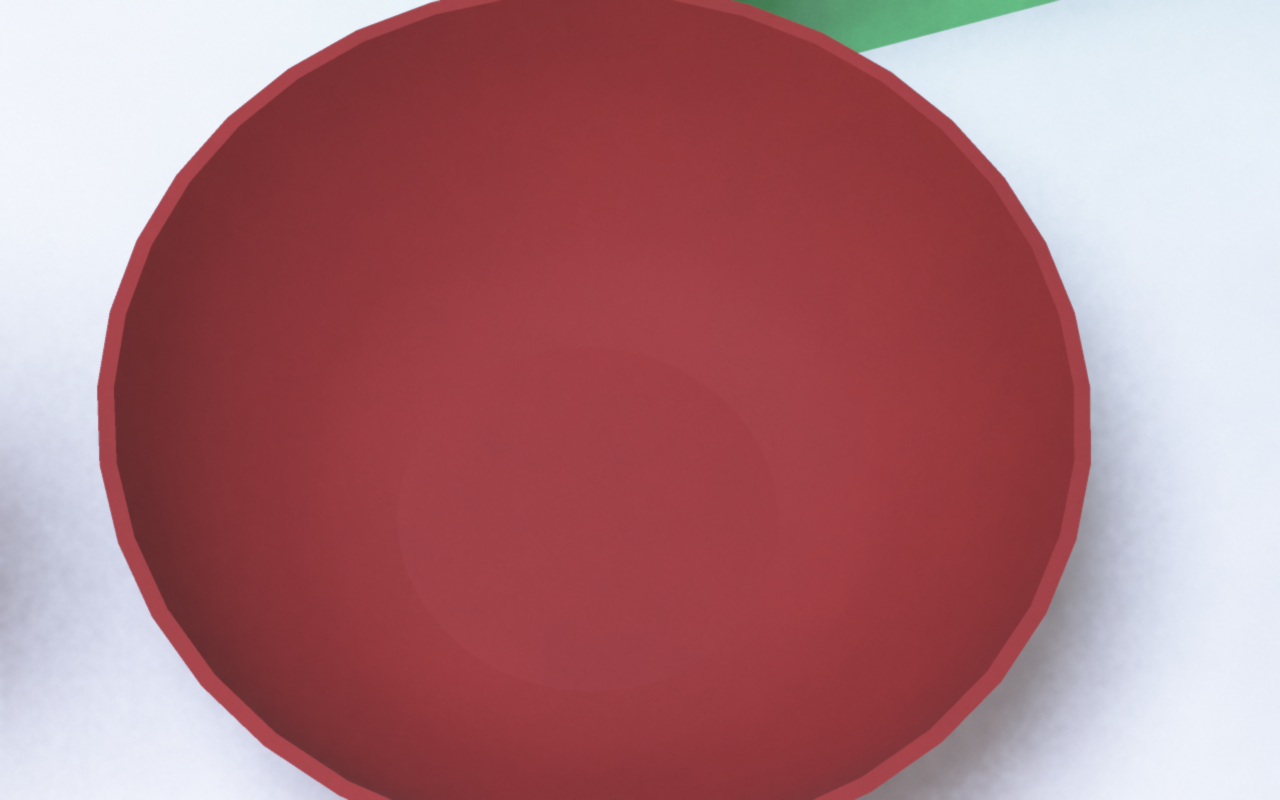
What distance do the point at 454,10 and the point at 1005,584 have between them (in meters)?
0.152

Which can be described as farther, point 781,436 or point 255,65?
point 255,65

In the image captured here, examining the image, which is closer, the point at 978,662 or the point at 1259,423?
the point at 978,662

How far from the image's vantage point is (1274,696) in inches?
22.93

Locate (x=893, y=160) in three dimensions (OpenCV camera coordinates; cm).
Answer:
(4.9, -4.6, 58.4)

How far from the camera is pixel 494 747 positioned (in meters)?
0.559

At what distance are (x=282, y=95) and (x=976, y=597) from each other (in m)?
0.160

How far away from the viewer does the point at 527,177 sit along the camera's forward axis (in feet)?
1.980

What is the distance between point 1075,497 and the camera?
1.763 feet

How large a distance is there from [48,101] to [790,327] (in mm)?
163

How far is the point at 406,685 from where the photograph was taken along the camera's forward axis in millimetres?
566

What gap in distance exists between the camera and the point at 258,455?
0.576m

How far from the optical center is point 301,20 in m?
0.645

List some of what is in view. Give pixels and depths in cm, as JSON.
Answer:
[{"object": "bowl", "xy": [594, 410], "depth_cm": 60.0}]

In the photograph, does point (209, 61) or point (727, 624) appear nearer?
point (727, 624)

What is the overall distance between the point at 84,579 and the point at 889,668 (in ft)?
0.509

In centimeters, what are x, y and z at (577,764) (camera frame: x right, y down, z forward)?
(-1.1, 6.7, 55.8)

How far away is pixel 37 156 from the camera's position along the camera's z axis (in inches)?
24.66
